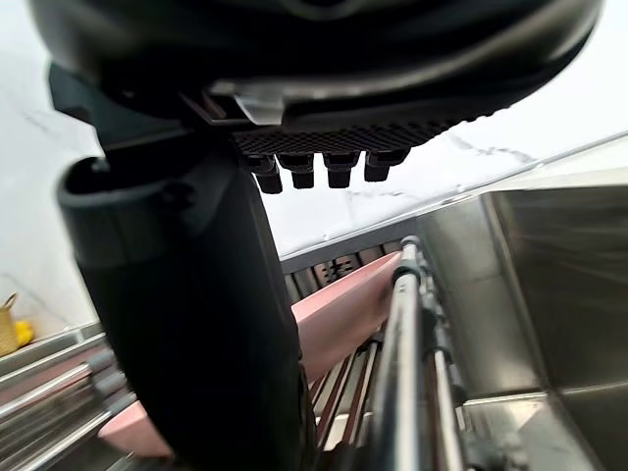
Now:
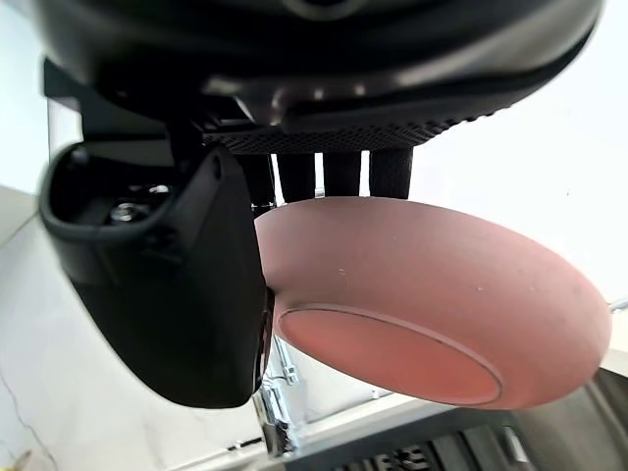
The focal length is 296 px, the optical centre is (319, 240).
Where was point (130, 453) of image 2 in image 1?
hidden
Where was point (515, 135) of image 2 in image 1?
out of view
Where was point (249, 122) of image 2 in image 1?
on the gripper
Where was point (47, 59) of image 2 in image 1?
on the gripper
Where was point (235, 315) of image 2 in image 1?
on the gripper
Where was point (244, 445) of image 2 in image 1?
hidden
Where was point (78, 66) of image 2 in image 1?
on the gripper
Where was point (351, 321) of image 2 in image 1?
hidden
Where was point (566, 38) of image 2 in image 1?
on the gripper
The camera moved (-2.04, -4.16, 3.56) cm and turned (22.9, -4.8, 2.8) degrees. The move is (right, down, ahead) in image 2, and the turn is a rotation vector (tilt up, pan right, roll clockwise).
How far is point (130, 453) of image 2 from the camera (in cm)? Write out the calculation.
Match in image 1: hidden, so can't triangulate
Depth ≈ 54.0 cm
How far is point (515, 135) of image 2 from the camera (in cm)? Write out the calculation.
Match in image 1: out of view, so can't triangulate
Depth ≈ 40.5 cm
